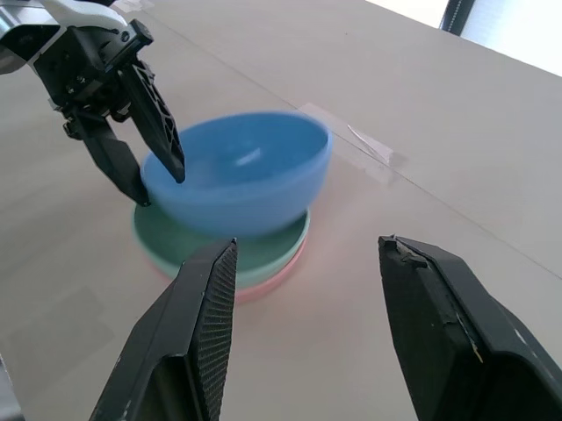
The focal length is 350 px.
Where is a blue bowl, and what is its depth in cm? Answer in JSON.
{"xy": [256, 166], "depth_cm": 30.4}
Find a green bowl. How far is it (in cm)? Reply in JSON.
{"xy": [266, 256], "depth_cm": 24.9}
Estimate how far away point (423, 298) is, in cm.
6.9
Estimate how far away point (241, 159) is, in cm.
30.7
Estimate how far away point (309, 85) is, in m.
0.494
